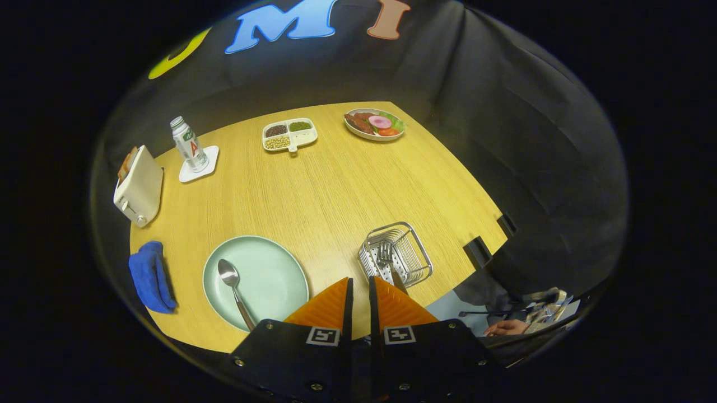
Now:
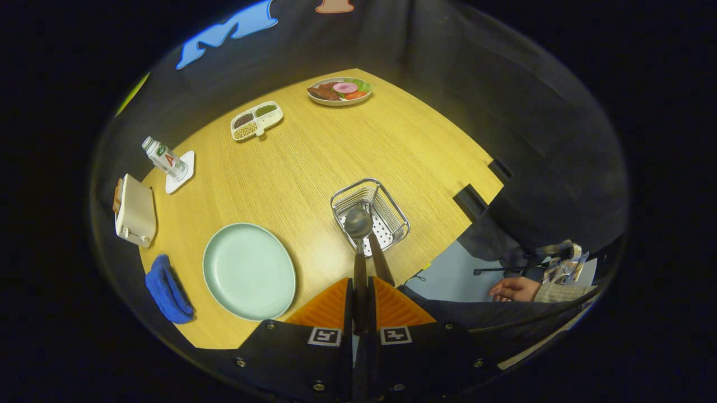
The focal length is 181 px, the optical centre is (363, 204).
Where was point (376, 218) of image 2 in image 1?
[395, 257]
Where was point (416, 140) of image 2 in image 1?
[438, 187]
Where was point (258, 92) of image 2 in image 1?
[295, 104]
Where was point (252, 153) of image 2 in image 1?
[281, 168]
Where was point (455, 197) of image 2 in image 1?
[464, 246]
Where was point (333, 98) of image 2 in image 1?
[367, 131]
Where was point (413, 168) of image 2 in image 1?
[432, 215]
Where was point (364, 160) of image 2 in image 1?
[389, 201]
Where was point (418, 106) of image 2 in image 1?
[443, 153]
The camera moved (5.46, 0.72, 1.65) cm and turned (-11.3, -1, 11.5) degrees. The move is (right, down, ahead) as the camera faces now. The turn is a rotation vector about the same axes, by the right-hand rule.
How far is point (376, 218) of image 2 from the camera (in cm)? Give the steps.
Same point in image 1: (395, 257)
Lens distortion: too large to triangulate
Estimated depth ≈ 31.6 cm
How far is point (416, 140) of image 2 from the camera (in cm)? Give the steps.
Same point in image 1: (438, 187)
Lens distortion: too large to triangulate
Estimated depth ≈ 42.5 cm
